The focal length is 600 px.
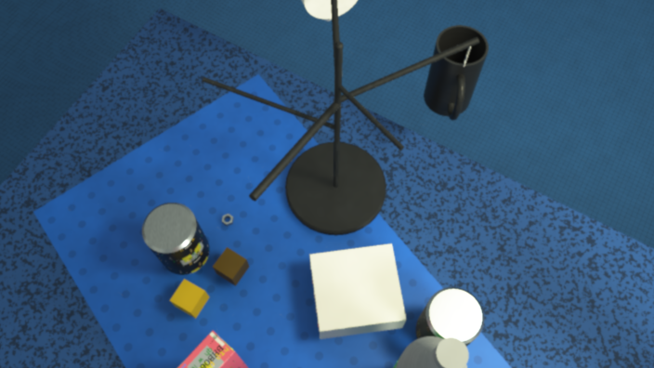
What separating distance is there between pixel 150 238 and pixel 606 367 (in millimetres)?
655

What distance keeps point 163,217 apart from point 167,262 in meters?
0.068

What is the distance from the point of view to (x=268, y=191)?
0.964 metres

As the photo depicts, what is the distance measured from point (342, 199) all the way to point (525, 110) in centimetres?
104.4

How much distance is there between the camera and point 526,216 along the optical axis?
946 millimetres

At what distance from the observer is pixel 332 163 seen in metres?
0.969

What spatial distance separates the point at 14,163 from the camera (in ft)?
5.641

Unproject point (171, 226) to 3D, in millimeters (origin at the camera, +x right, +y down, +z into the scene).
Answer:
(-211, 57, 822)

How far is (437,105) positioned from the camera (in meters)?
0.856

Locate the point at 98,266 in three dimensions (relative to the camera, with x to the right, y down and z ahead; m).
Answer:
(-0.345, 0.124, 0.913)

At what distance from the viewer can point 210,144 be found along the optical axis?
1000 mm

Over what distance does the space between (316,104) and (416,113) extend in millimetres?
805

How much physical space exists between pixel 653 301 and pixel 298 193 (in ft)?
1.797

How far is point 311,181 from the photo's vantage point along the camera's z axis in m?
0.955

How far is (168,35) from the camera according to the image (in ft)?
3.600

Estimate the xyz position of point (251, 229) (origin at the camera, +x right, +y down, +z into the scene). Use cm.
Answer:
(-11.7, 7.0, 93.7)

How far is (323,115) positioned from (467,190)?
1.146 feet

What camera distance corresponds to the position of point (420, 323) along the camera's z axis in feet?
2.693
